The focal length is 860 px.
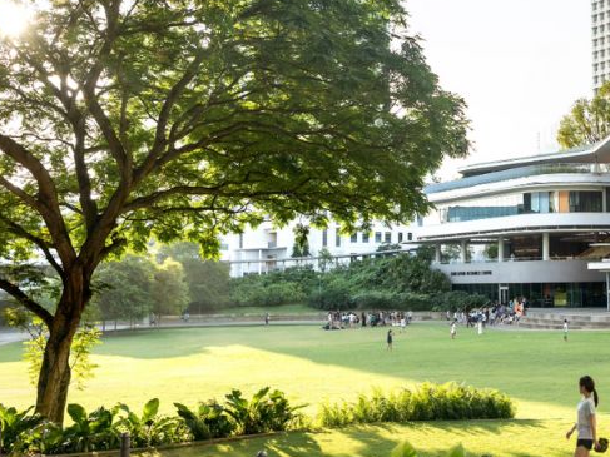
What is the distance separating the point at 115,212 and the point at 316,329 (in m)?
51.2

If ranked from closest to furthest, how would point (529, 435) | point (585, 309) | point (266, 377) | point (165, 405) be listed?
point (529, 435) → point (165, 405) → point (266, 377) → point (585, 309)

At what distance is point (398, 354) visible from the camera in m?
41.3

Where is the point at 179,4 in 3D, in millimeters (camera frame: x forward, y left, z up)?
(12789, 1788, 3263)

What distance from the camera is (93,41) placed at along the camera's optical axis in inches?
541

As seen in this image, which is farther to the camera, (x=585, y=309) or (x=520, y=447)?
(x=585, y=309)

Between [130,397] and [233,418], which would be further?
[130,397]

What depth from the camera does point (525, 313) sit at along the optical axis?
65480 millimetres

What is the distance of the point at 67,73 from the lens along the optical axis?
1384 centimetres

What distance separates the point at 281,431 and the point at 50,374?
4714mm

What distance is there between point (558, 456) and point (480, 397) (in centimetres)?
522

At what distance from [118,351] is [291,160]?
39.5 metres

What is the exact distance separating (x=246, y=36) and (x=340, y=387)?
1858 centimetres

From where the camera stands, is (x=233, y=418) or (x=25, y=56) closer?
(x=25, y=56)

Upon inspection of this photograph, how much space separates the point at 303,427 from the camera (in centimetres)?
1865

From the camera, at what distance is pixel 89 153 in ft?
64.6

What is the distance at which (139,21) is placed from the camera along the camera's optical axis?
45.9 feet

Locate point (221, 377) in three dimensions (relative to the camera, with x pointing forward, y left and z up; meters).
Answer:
(35.39, 3.25, -5.93)

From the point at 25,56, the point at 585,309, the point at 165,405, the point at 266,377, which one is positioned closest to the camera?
the point at 25,56

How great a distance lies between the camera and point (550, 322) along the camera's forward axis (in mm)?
58846

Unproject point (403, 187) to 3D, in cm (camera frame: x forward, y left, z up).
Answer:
(1675, -195, 81)

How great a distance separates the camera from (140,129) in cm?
1932

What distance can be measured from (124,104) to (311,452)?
7.15m
